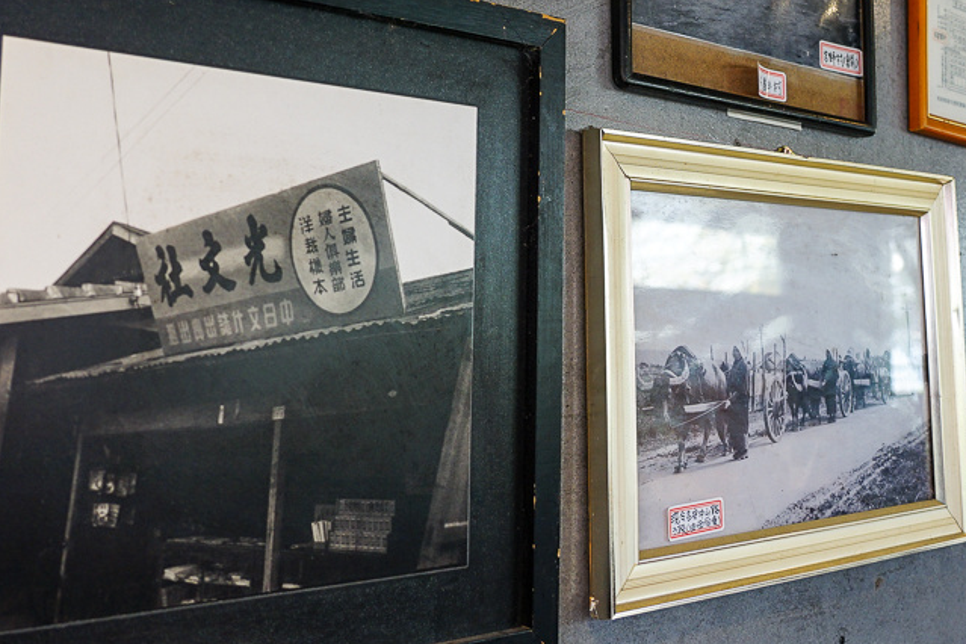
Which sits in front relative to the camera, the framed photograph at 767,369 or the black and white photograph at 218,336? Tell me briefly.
Closer: the black and white photograph
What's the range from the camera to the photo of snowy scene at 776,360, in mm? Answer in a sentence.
It's about 1060 millimetres away.
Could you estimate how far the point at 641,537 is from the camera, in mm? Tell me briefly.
About 935 millimetres from the camera.
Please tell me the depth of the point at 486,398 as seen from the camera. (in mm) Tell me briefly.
Around 861 millimetres.
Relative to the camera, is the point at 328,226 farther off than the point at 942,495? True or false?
false
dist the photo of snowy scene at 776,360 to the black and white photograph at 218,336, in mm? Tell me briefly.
Approximately 510 millimetres.
